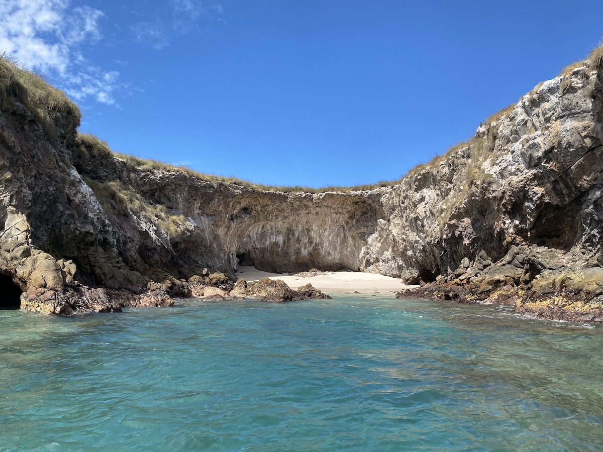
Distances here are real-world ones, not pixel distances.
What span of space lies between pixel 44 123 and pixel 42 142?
113cm

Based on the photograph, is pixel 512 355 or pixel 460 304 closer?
pixel 512 355

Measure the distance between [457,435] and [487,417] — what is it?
2.04 feet

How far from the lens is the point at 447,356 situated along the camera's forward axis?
23.2 ft

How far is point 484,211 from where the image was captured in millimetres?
18062

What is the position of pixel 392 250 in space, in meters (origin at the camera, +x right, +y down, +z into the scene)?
(6.59, 1.77, 28.61)

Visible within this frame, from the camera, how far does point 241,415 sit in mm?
4465

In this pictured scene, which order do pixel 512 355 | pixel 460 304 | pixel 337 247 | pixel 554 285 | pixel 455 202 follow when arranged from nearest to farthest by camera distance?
pixel 512 355, pixel 554 285, pixel 460 304, pixel 455 202, pixel 337 247

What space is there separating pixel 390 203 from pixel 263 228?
33.4 ft

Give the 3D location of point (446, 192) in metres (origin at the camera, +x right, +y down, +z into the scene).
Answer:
(8.17, -1.91, 22.19)

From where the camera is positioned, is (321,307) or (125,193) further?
(125,193)

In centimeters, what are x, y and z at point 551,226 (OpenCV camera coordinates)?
(941, 1, 1479)

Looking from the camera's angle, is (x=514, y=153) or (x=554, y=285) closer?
(x=554, y=285)

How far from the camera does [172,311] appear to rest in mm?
13023

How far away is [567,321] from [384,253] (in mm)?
19399

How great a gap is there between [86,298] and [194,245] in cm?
1408

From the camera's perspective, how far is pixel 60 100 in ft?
57.2

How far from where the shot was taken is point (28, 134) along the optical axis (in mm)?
14539

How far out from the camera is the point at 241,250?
103 feet

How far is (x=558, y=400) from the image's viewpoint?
480 centimetres

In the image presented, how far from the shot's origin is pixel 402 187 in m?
27.4

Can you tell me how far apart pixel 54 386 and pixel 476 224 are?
17.8 m

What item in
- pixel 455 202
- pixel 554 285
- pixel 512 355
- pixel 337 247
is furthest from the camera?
pixel 337 247
